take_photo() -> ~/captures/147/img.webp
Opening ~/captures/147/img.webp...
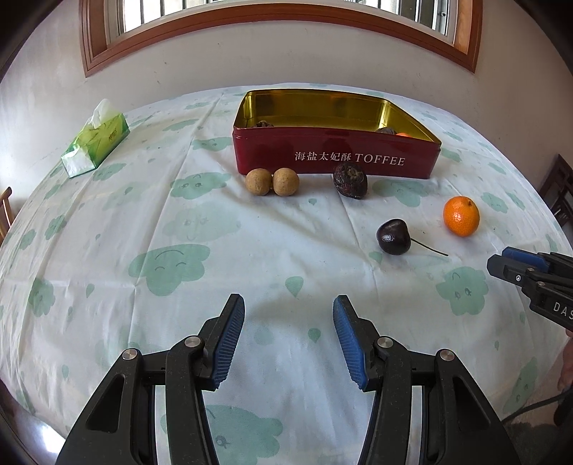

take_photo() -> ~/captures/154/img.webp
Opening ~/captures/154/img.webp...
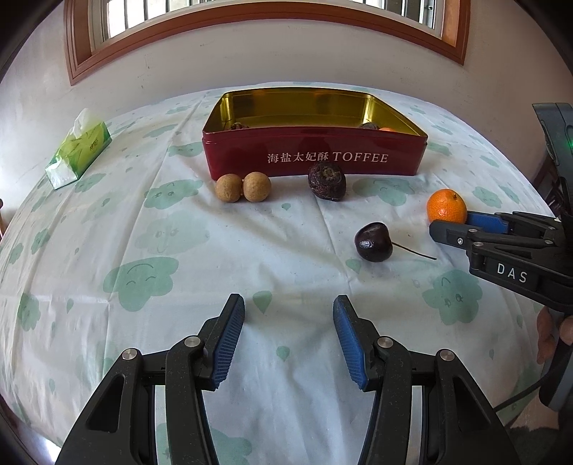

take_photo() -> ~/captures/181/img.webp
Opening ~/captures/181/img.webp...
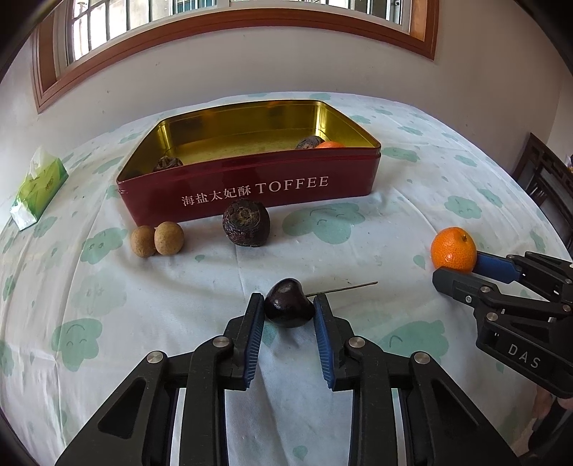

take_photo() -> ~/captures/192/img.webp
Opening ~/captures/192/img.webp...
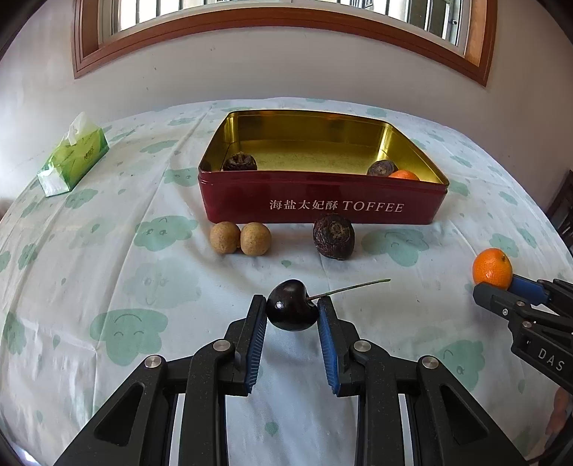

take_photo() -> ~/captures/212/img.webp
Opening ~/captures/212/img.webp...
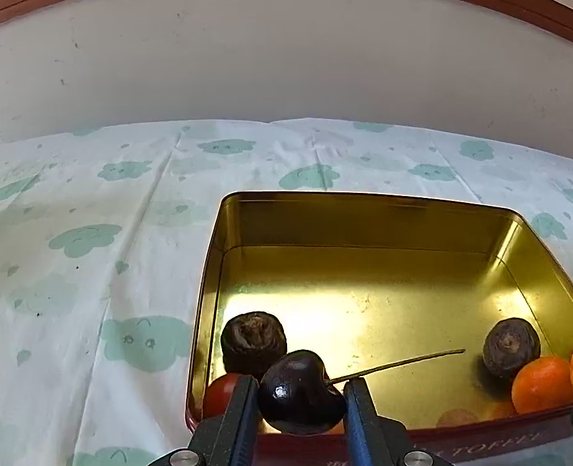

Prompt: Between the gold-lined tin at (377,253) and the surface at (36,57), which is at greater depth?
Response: surface at (36,57)

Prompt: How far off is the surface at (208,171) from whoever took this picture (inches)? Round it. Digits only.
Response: 16

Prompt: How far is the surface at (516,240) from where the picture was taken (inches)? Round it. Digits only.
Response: 11

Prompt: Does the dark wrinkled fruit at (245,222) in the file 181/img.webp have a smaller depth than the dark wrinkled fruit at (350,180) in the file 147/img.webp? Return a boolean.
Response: true

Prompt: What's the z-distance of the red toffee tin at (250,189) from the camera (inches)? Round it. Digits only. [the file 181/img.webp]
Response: 7

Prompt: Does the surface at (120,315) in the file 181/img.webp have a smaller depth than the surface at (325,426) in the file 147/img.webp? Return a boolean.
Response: false

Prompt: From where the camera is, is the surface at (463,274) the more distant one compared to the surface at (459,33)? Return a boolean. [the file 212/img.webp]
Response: false

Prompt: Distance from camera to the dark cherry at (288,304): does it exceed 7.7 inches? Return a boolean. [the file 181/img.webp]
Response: false

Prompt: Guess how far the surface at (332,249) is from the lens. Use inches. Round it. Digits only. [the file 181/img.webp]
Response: 6

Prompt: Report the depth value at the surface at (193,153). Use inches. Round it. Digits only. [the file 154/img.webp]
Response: 9

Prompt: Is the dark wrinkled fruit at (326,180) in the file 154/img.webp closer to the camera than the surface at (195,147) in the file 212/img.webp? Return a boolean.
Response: true

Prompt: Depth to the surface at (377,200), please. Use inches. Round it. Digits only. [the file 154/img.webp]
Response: 7

